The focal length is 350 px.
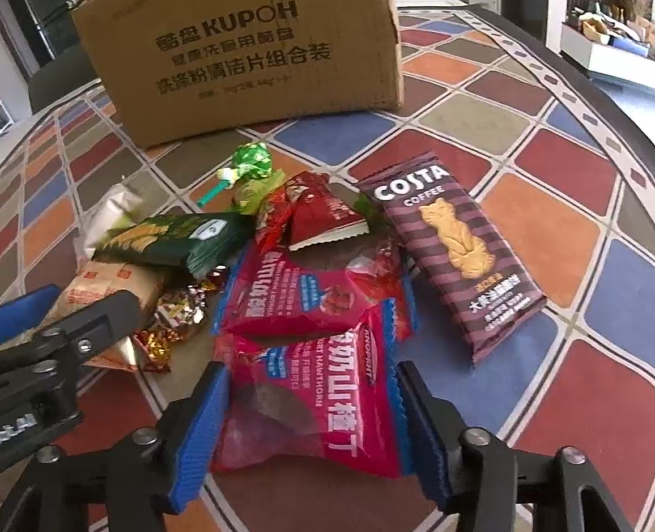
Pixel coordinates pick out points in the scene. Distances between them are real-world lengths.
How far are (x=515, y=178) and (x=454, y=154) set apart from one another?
4.2 centimetres

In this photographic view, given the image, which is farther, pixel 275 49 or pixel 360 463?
pixel 275 49

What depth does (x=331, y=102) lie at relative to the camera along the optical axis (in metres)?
0.238

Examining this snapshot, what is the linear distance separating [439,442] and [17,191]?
0.538 m

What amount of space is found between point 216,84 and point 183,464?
0.245 m

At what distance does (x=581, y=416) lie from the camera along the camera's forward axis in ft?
0.322

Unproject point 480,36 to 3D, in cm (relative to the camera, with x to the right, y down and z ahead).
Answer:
(19.9, -29.3, 34.5)

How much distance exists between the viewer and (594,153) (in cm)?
18.8

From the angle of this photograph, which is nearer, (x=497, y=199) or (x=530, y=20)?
(x=497, y=199)

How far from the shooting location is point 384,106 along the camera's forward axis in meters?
0.237

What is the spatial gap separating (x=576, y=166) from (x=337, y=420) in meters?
0.216

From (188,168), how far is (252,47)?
4.01 inches

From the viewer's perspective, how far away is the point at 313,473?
0.344 feet

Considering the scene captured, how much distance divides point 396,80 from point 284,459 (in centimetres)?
23.6

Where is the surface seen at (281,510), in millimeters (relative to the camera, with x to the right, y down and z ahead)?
(-15, 83, 97)

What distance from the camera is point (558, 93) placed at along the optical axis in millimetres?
242

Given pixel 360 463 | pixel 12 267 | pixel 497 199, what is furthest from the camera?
pixel 12 267

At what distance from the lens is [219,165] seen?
23.5 centimetres

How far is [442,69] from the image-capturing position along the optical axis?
11.23 inches

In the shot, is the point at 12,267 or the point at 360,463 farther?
the point at 12,267

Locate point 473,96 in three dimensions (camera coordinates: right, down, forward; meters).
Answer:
(0.121, -0.140, 0.246)

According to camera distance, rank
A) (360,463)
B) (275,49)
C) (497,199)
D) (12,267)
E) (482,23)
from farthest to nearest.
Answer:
(482,23)
(12,267)
(275,49)
(497,199)
(360,463)

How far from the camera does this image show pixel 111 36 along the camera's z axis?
18.1 centimetres
